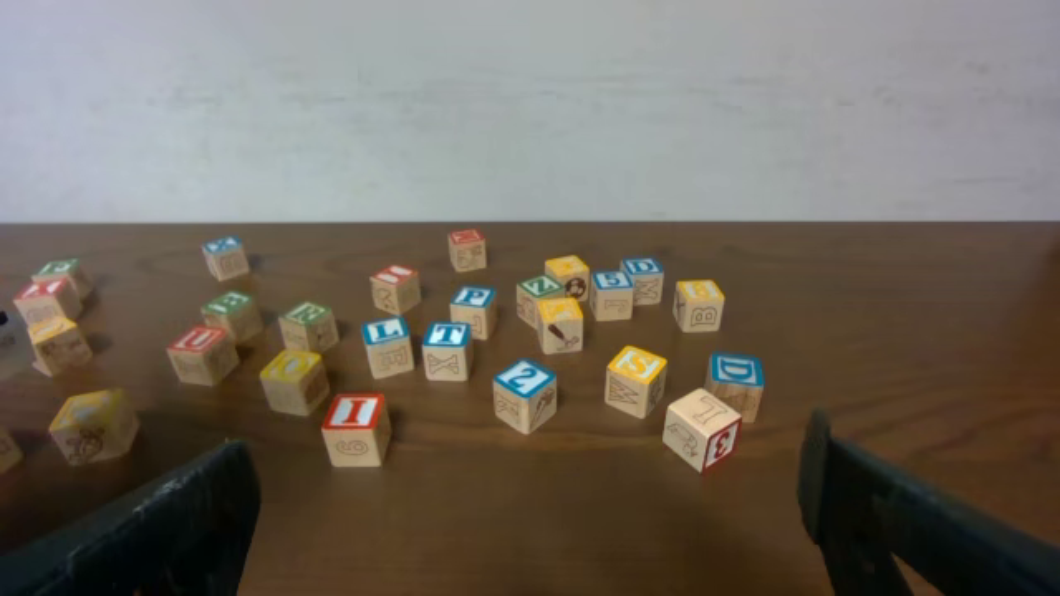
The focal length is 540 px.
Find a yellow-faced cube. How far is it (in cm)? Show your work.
Pixel: (93, 427)
Endpoints: (87, 395), (100, 458)
Size in pixels = √((100 − 87)² + (458 − 395)²) = 64 px
Actual size ≈ 3.9 cm
Distance = focal length × actual size / size in pixels = 540 × 3.9 / 64 = 32.9 cm
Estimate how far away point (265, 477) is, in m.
0.311
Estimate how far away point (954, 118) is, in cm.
55.7
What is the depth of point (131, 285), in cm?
51.0
